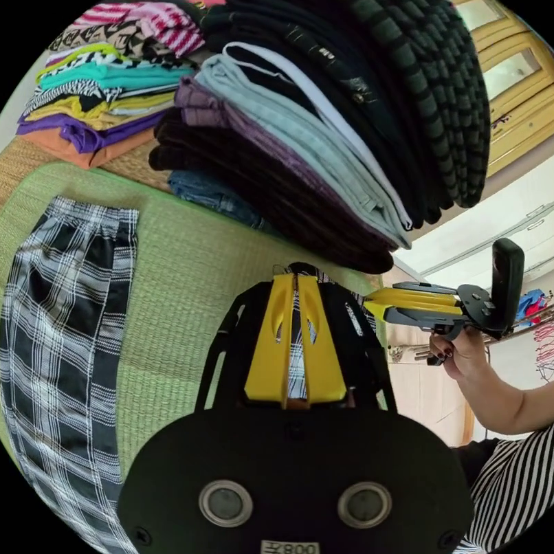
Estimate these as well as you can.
Question: Is it more than 0.1 m from the camera to the spot at pixel column 317, row 380? (Y/N)
Answer: N

Question: What's the depth to the spot at pixel column 331, row 425? [m]
Answer: 0.044 m

Question: Estimate the camera's range to the spot at pixel column 258, row 435. [m]
Answer: 0.044 m

